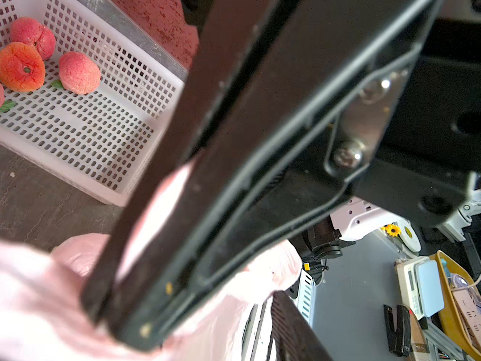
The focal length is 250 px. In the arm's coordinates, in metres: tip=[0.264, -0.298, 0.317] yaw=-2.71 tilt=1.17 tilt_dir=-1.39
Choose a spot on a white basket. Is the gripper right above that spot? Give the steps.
White basket: pixel (91, 137)
Going straight down, the gripper lands at: (96, 339)
Offset right in the picture ~ -0.084 m
Offset up in the picture ~ 0.272 m
Picture right, in the arm's axes = (cos(yaw), sin(yaw)) = (cos(-2.71), sin(-2.71)) = (-0.908, -0.418)
Picture up, in the arm's axes = (-sin(yaw), cos(yaw)) = (0.418, -0.908)
Move = offset right * picture right + offset up * picture up = -0.084 * (-0.908, -0.418) + 0.272 * (0.418, -0.908) = (0.190, -0.212) m
New position = tip + move = (0.264, -0.298) + (0.190, -0.212) = (0.454, -0.510) m
Length of the move = sqrt(0.190**2 + (-0.212)**2) = 0.285 m
Lined up (within 0.02 m)? 0.285 >= 0.02, so no
